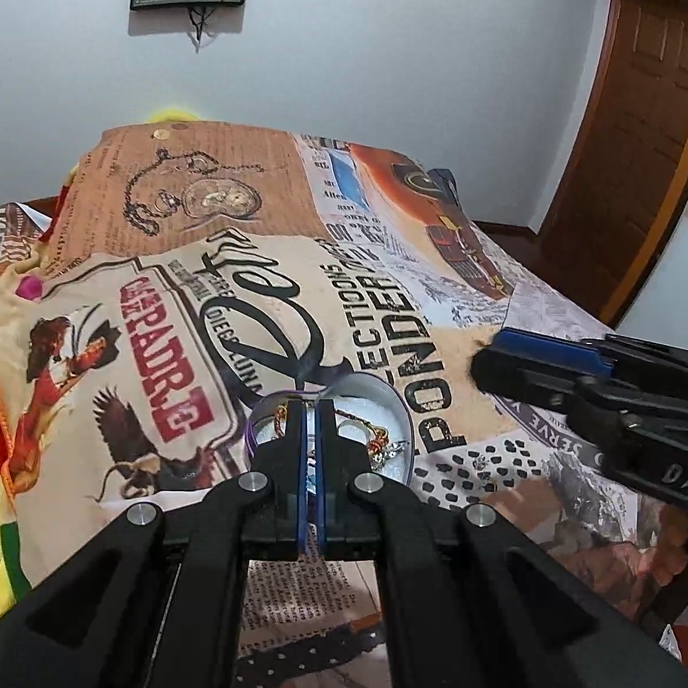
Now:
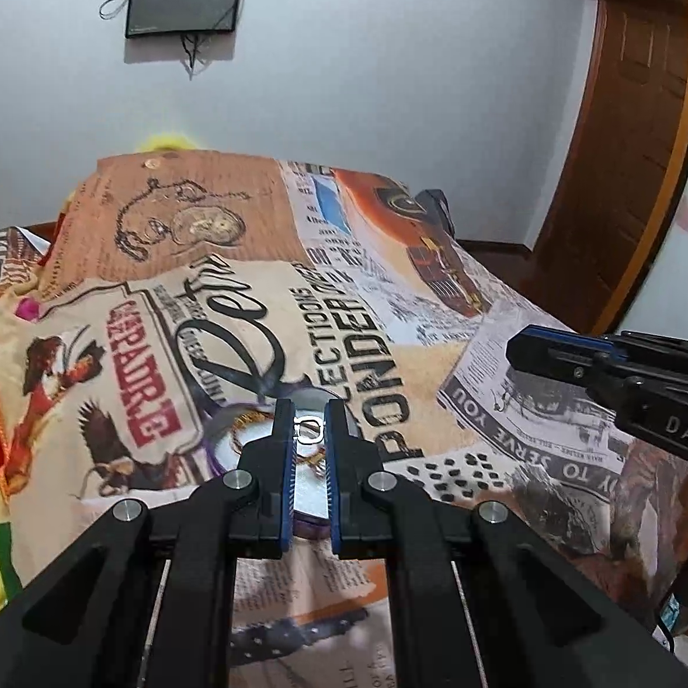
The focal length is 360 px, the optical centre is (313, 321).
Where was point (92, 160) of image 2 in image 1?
[96, 133]
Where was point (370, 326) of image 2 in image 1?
[406, 306]
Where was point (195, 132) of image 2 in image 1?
[200, 105]
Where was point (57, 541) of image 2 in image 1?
[73, 547]
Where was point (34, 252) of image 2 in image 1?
[34, 228]
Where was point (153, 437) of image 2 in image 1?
[182, 430]
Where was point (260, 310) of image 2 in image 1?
[292, 287]
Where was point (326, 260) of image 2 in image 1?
[347, 236]
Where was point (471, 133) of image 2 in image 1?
[481, 114]
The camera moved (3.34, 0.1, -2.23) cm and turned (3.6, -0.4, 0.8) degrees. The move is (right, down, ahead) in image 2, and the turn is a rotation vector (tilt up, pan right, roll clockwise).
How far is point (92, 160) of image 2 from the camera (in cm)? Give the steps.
Same point in image 1: (96, 133)
Lens distortion: too large to triangulate
Depth ≈ 113.0 cm
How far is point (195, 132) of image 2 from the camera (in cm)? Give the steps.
Same point in image 1: (200, 105)
Lens distortion: too large to triangulate
Depth ≈ 120.5 cm
